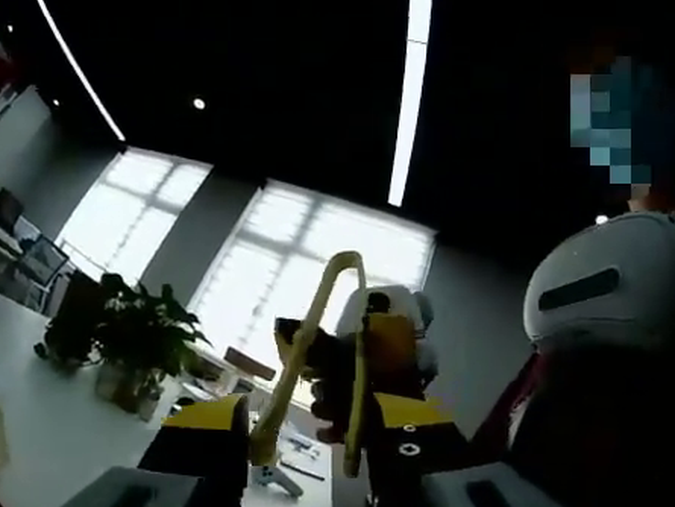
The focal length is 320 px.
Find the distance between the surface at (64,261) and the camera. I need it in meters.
1.942 meters
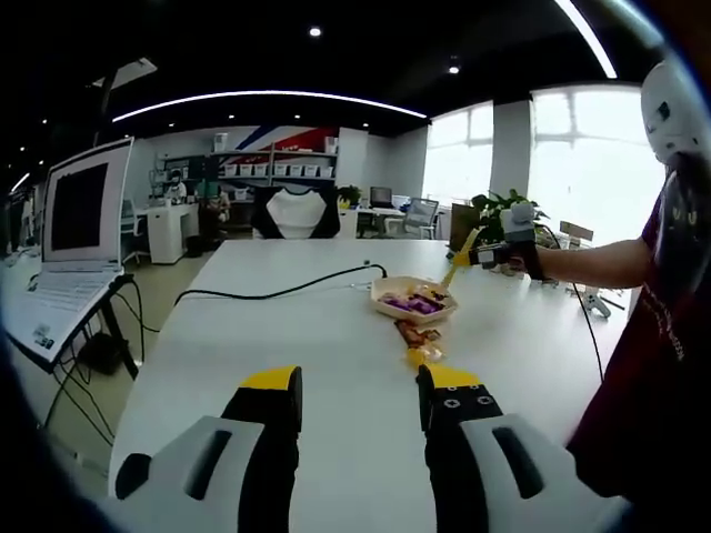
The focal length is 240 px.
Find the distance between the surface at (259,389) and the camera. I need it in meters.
0.087 meters
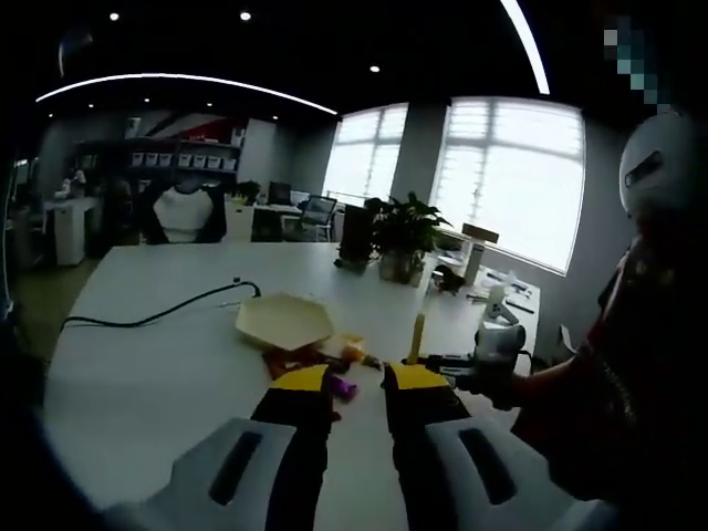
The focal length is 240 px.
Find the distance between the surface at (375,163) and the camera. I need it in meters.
3.264 meters
